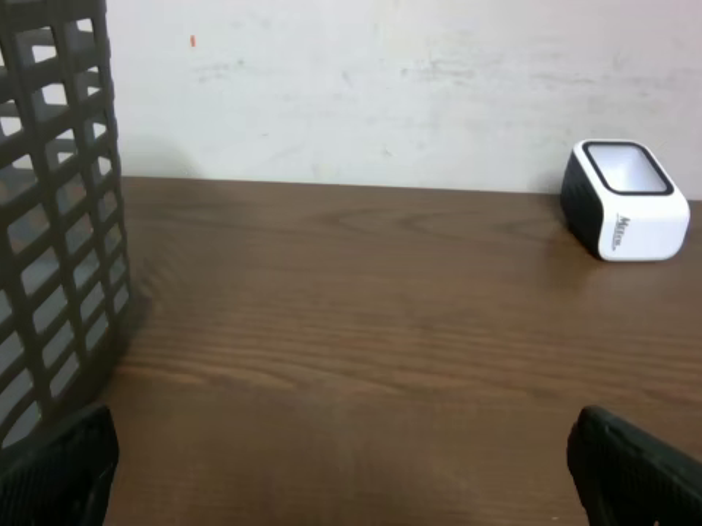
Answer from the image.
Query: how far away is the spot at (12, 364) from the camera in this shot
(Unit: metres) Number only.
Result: 0.213
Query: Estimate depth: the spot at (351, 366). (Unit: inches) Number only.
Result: 13.4
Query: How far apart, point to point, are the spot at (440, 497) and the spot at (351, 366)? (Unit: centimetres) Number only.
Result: 11.0
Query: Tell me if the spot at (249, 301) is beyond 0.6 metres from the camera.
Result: no
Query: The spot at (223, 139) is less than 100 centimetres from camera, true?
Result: yes
